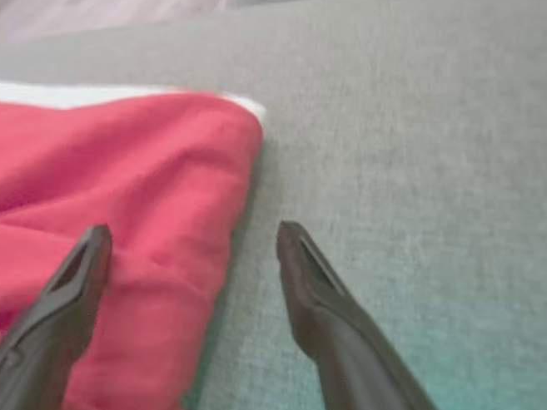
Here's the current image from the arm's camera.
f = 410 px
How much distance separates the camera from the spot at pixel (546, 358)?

roughly 10.9 cm

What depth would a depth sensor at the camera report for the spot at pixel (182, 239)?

roughly 11.2 cm

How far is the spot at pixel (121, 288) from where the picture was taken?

roughly 10.1 cm

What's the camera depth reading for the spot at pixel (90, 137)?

roughly 12.6 cm

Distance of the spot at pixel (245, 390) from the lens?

roughly 10.9 cm

